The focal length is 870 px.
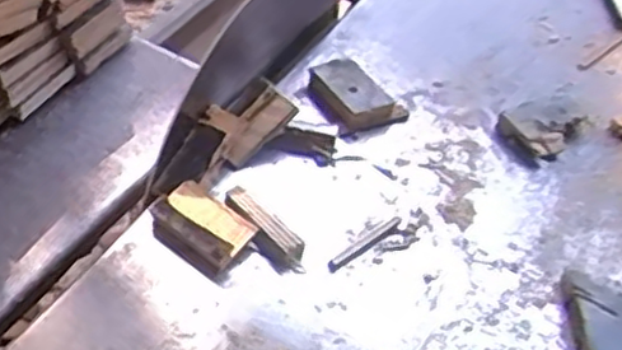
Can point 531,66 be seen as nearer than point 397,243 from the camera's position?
No

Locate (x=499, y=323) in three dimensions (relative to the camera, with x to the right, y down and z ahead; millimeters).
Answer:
(108, 87, 537)

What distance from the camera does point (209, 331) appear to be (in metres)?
0.501

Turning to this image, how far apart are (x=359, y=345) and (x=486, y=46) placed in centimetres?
32.8

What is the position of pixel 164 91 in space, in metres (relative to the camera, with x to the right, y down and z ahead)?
(-0.109, -0.063, 0.641)

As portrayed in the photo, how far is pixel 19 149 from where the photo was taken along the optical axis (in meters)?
0.578

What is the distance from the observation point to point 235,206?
1.834 feet

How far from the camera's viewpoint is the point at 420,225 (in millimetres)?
588

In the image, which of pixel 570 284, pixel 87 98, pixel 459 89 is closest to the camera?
pixel 570 284

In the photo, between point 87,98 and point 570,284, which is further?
point 87,98

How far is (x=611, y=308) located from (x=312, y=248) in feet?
0.570

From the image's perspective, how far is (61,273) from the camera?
516 mm

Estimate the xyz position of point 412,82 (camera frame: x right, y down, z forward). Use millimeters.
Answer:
(76, -71, 688)

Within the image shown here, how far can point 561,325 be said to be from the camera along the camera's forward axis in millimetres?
542

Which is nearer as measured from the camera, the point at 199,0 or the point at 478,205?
the point at 478,205

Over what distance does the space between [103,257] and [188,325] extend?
7.1 centimetres

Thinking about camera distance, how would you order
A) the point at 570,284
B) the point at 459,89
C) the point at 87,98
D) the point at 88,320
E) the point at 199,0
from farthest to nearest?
the point at 199,0 > the point at 459,89 > the point at 87,98 > the point at 570,284 > the point at 88,320

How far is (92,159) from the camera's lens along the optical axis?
58.1 centimetres

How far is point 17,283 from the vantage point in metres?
0.503

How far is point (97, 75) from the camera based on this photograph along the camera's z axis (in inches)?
25.12

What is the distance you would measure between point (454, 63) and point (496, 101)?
2.04 inches

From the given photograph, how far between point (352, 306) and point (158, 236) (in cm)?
12.7

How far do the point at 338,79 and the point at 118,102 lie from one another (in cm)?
16.4
